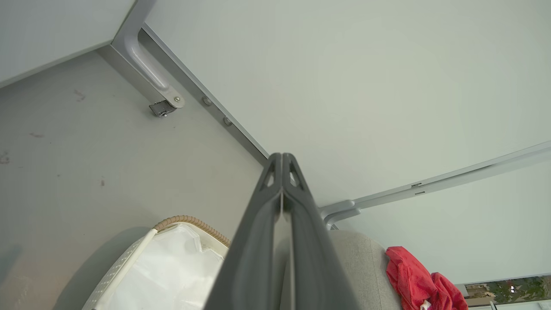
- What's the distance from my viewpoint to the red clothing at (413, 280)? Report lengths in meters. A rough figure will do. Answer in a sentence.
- Relative to the camera, the red clothing at (413, 280) sits at a depth of 0.50 m.
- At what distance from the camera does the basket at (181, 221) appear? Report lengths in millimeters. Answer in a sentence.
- The estimated depth of the basket at (181, 221) from the camera is 367 mm.
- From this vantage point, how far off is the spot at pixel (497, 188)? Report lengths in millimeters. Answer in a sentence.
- The spot at pixel (497, 188) is at a depth of 724 mm.
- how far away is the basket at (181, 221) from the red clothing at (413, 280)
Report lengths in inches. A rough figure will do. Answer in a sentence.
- The red clothing at (413, 280) and the basket at (181, 221) are 22 in apart.
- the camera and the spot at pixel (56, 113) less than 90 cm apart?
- Yes
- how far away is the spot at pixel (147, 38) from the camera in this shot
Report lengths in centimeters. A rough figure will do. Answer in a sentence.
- The camera sees the spot at pixel (147, 38) at a depth of 60 cm.
